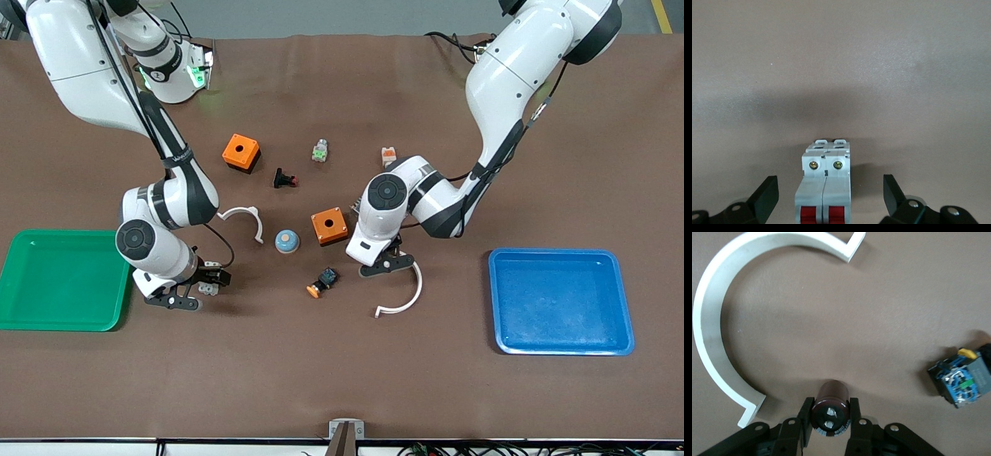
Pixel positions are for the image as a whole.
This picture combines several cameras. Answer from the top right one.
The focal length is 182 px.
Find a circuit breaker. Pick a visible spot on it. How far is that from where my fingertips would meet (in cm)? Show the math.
Where the fingertips would meet: at (830, 178), depth ≈ 16.4 cm
Circuit breaker: at (826, 186), depth ≈ 12.3 cm
Forward = object depth - fingertip depth = 12.3 - 16.4 = -4.1 cm
Right of the fingertips ≈ 0.0 cm
Down from the fingertips ≈ -0.9 cm
Total distance = √(forward² + right² + down²) = √((-4.1)² + 0.0² + (-0.9)²) = 4.2 cm
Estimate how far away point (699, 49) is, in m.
0.166
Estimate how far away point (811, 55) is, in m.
0.163
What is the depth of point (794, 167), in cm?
18.0
